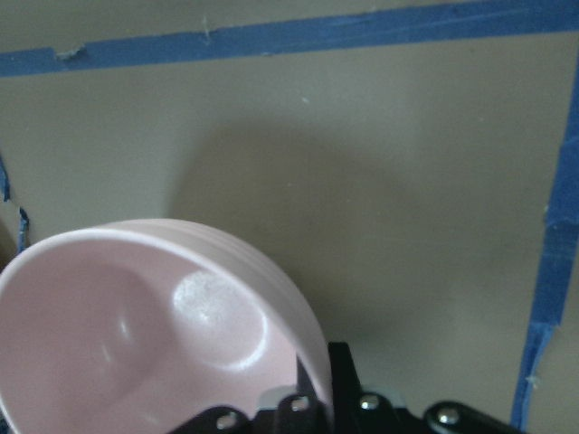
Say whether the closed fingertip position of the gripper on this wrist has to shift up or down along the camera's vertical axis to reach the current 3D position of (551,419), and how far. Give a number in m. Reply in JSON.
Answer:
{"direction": "down", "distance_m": 0.020}

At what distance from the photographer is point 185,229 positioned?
14.0cm

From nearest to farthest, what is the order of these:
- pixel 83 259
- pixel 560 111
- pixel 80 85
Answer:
pixel 560 111, pixel 83 259, pixel 80 85

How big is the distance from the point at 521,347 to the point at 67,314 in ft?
0.55

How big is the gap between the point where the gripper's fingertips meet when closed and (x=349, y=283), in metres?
0.03

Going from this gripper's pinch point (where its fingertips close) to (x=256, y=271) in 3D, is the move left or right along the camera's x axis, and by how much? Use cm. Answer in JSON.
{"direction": "left", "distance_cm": 2.3}

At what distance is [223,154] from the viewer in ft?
0.53

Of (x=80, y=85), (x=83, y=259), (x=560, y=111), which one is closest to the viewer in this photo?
(x=560, y=111)

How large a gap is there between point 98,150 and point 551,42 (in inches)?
6.63

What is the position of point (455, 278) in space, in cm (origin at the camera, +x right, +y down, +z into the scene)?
(5.9, 2.2, 15.1)

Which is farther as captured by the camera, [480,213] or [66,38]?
[66,38]

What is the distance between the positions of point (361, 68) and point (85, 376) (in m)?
0.16

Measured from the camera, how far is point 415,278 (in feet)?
0.51

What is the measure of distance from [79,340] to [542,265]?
0.564 feet

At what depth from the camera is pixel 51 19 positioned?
0.16 metres

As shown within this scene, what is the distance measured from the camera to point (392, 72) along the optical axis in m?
0.13

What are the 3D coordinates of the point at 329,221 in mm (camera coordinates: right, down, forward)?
(15, 1, 158)

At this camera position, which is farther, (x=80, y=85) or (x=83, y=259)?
(x=80, y=85)

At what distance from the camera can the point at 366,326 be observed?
17.1 centimetres

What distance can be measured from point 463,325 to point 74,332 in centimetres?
14.9

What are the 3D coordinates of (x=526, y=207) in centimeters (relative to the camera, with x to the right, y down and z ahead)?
(7.5, -0.3, 13.3)

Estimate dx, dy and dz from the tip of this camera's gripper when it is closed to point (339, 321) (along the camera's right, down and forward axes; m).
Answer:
(0.008, -0.015, 0.014)

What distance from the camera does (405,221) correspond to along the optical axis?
148mm

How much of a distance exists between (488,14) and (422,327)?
11.0cm

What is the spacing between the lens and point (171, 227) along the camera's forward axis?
0.14 metres

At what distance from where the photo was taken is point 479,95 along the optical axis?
0.410 feet
